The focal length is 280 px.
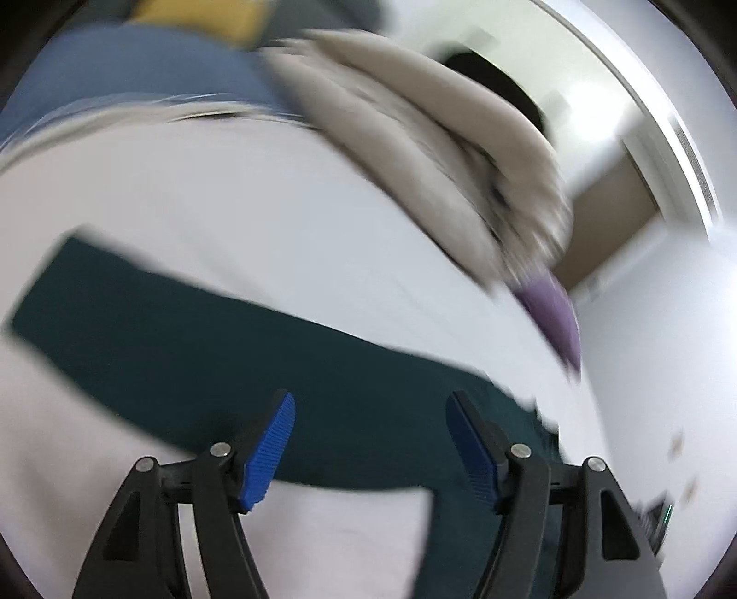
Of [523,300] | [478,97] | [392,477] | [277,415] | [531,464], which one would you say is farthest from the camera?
[523,300]

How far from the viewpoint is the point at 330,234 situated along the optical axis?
323 mm

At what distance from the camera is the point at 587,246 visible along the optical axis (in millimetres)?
2089

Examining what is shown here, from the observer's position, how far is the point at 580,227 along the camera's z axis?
2045mm

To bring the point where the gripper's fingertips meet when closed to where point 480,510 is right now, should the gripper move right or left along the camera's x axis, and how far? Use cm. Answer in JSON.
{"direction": "right", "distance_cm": 10.0}

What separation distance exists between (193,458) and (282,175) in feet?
1.144

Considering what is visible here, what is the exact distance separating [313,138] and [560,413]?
0.819m

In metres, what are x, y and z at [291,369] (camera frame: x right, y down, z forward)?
(-0.051, 0.033, 0.176)

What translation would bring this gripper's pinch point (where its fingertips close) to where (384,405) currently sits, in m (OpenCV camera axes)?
(0.012, 0.032, 0.078)

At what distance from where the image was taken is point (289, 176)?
347 millimetres

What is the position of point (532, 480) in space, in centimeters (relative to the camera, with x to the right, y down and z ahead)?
(4.3, 4.3, 5.7)

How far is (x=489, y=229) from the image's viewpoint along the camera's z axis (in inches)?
21.05

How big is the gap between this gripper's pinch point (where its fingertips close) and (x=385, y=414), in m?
0.084

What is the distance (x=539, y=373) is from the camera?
1.789ft

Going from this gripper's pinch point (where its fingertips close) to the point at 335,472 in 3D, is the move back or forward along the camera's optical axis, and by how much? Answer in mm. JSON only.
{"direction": "forward", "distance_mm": 26}

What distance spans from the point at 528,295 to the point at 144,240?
88.5 cm

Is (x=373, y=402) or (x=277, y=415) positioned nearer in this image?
(x=277, y=415)

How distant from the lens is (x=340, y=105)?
0.474 meters

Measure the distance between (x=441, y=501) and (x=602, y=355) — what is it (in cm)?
238.5

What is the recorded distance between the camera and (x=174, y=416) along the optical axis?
11.1cm

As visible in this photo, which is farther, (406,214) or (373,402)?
(406,214)

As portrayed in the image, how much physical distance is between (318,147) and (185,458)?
22.22 inches

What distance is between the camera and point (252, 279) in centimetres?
21.1

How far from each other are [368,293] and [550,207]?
43.2 cm

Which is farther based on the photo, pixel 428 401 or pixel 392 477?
pixel 428 401

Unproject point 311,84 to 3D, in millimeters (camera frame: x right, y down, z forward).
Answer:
(-131, -524, 464)

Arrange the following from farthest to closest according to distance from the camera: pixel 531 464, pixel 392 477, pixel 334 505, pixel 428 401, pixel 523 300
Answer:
pixel 523 300, pixel 428 401, pixel 392 477, pixel 334 505, pixel 531 464
